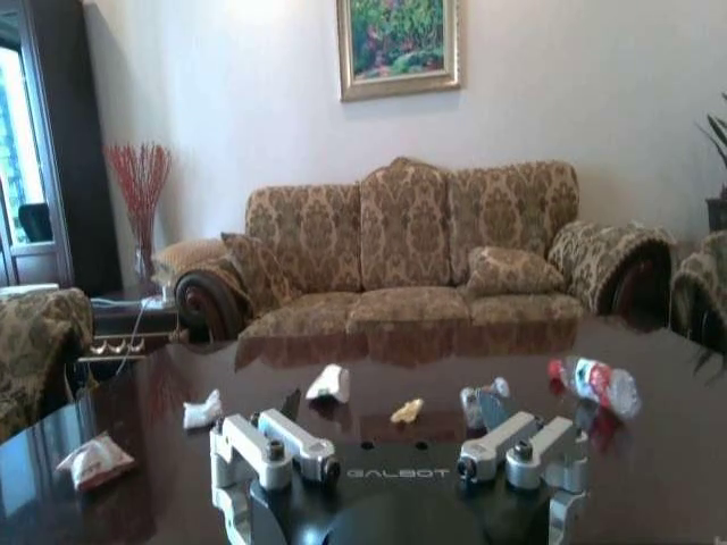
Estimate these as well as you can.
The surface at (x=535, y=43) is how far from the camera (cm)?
Depth: 236.4 cm.
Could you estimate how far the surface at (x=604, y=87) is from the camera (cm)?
Maybe 234.5 cm.
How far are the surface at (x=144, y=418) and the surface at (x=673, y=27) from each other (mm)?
approx 3118 mm
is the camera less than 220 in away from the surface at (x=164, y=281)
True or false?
true
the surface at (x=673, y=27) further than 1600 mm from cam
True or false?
true
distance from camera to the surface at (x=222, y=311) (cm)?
Approximately 180.3 cm.
